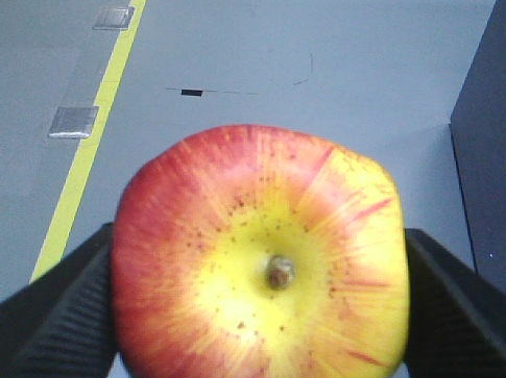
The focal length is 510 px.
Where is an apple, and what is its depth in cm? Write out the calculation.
Position in the image: (261, 271)
Endpoints: (112, 262), (406, 262)
Apparent span = 406 - 112 = 294 px
True span ~ 5.8 cm
Depth = focal length * true span / apparent span = 510 * 5.8 / 294 = 10.1 cm
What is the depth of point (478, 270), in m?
1.075
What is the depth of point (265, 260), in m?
0.112
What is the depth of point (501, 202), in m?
1.004
